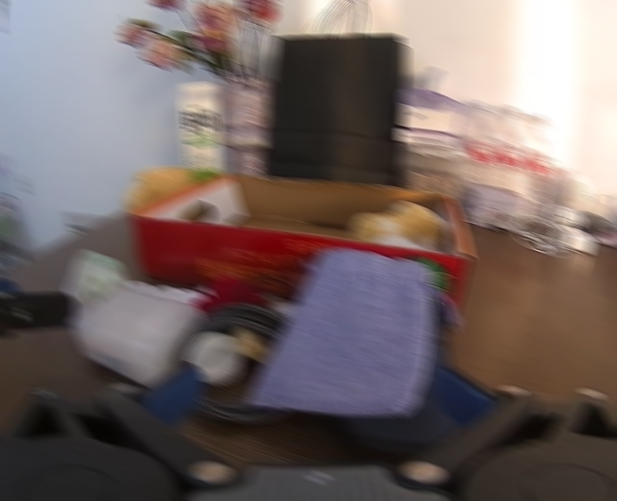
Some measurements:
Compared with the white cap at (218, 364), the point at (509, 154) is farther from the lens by 37.4 cm.
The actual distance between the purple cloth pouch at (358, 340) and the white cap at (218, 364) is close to 9.4 cm.
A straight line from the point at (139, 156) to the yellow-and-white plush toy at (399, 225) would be 89.9 cm long.
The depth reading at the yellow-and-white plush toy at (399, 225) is 37.0 cm.
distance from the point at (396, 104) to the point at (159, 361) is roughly 55.7 cm
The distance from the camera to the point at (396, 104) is 58.5 cm.
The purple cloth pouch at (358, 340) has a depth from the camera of 21.0 cm.
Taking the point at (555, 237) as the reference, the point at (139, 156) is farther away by 47.0 cm.
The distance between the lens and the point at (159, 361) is 21.3 cm.
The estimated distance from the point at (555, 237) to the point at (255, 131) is 60.3 cm.
